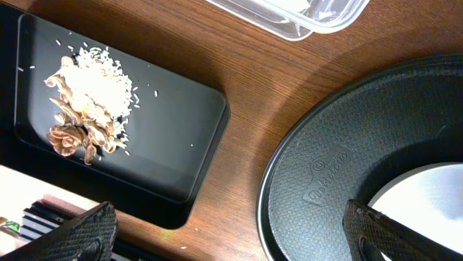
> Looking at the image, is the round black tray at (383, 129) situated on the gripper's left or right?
right
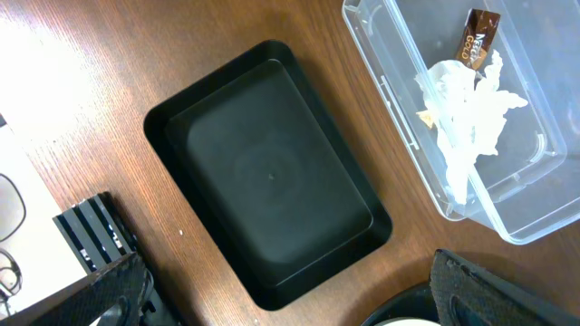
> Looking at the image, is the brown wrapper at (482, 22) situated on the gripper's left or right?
right
